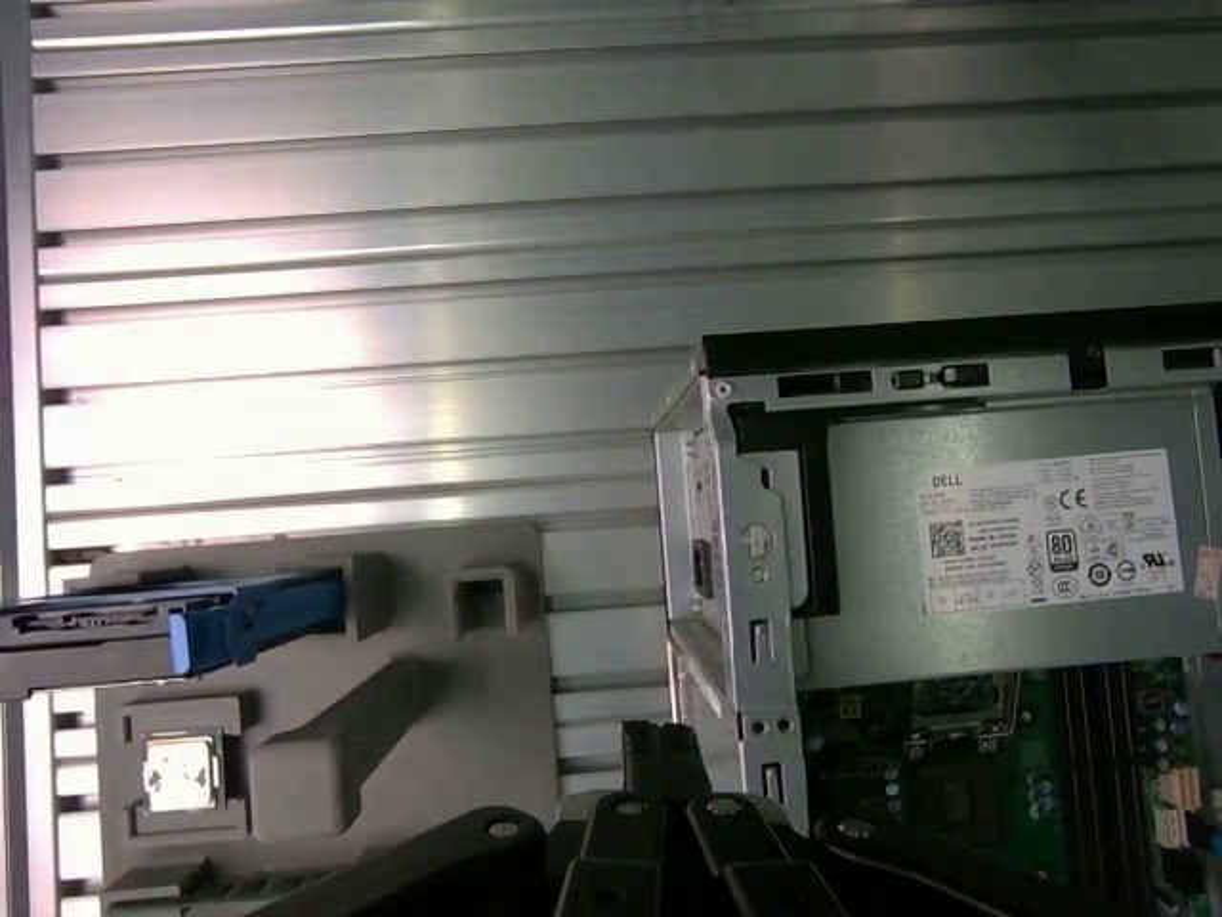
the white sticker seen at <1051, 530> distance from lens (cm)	22.0
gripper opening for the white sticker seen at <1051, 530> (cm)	4.1
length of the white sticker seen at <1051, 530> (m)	0.077
